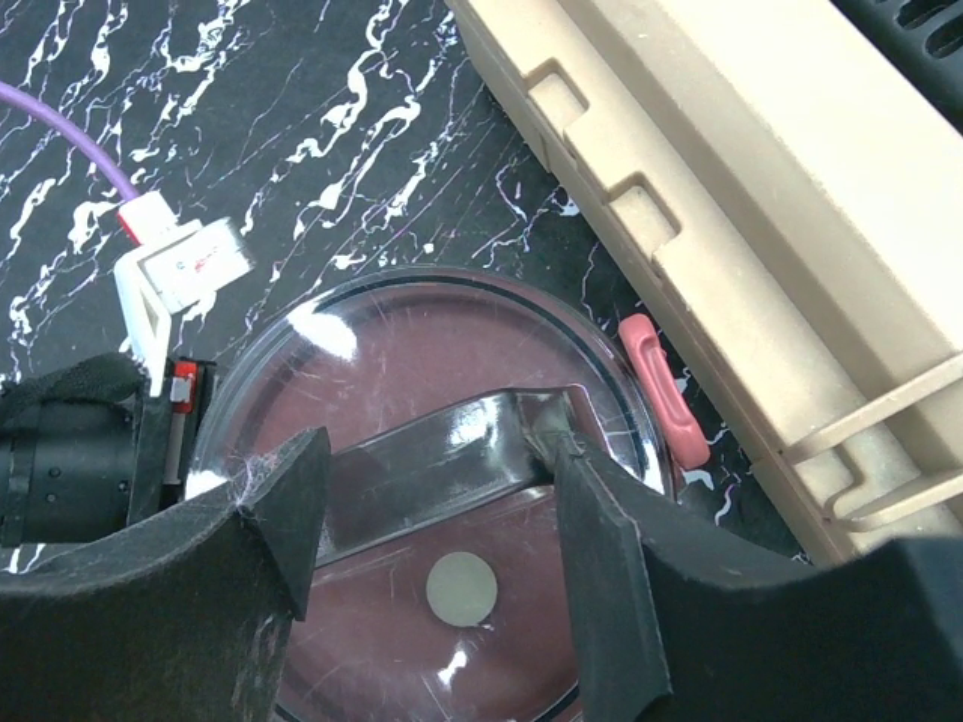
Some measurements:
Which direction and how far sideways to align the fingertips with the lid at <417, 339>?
8 millimetres left
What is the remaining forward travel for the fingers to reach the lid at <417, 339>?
48 millimetres
